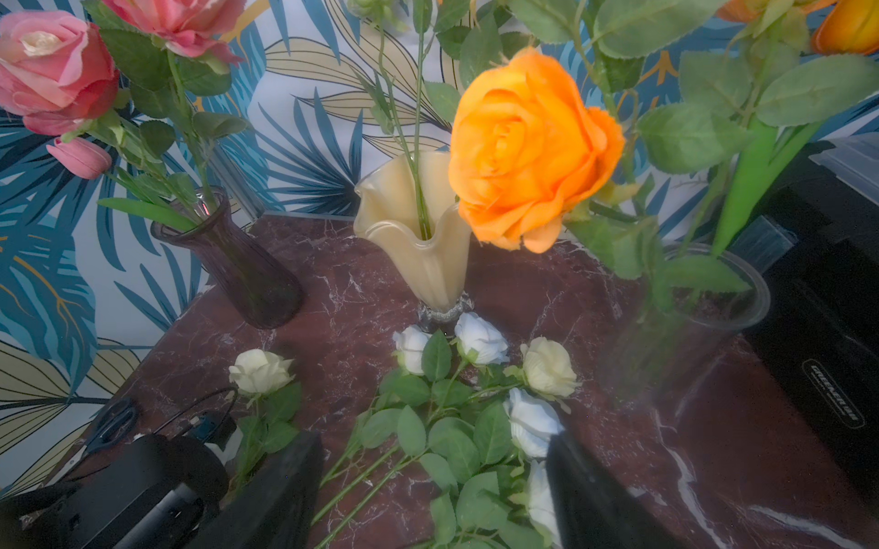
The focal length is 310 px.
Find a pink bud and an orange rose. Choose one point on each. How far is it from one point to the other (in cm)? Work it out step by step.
Pink bud: at (80, 155), depth ≈ 33.4 cm
Orange rose: at (535, 147), depth ≈ 10.5 cm
Difference across the image ≈ 42.3 cm
Depth difference = 33.4 − 10.5 = 22.9 cm
Total distance = √(difference across the image² + depth difference²) = √(42.3² + 22.9²) = 48.1 cm
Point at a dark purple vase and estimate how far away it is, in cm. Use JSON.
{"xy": [263, 290], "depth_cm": 49.4}
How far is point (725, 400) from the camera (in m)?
0.361
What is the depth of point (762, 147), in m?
0.210
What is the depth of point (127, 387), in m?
0.514
